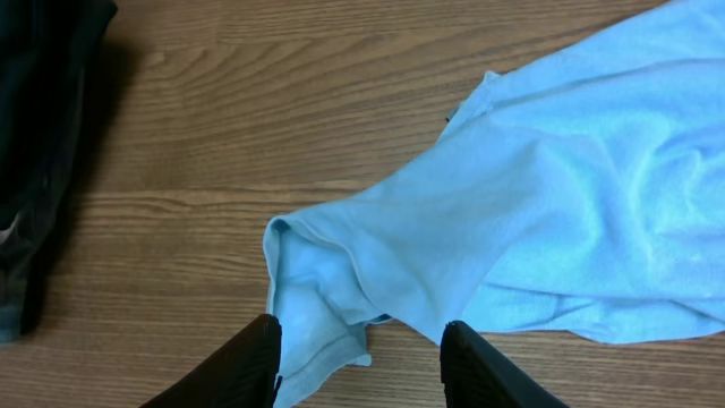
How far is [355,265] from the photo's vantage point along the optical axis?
0.218 meters

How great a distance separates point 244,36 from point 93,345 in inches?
10.37

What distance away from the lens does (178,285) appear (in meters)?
0.265

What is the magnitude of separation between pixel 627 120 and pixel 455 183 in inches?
4.64

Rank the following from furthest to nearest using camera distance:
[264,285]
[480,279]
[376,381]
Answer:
[264,285]
[376,381]
[480,279]

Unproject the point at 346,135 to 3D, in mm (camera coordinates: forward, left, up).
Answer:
(273, 13, 51)

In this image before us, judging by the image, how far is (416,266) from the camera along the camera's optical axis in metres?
0.213

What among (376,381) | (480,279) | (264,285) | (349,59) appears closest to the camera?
(480,279)

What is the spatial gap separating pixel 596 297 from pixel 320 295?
0.168 m

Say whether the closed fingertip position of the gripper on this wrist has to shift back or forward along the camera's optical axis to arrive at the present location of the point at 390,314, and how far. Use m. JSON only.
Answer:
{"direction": "forward", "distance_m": 0.120}

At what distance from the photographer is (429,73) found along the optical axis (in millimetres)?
275

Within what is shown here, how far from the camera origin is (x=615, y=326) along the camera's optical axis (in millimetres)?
219

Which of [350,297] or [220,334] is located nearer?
[350,297]

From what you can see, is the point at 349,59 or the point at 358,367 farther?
the point at 349,59

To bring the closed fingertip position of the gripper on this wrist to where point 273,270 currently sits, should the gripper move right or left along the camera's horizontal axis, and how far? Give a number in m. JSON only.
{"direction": "left", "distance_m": 0.053}

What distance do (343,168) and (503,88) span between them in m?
0.123

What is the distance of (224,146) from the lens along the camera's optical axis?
28.5 cm

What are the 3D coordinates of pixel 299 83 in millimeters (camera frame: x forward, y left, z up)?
(288, 50, 95)

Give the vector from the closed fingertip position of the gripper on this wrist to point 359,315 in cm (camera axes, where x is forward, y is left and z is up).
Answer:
(12.5, 0.2, -3.3)

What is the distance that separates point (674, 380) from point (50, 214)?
41.9 centimetres

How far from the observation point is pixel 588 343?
0.726 feet

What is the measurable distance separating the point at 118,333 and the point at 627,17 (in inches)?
17.06

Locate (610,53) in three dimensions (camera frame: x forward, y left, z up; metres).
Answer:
(0.255, -0.172, 0.106)

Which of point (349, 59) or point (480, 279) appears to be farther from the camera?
point (349, 59)

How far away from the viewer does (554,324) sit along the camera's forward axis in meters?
0.222

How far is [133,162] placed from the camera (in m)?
0.293

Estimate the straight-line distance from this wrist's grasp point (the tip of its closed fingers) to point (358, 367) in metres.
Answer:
0.158
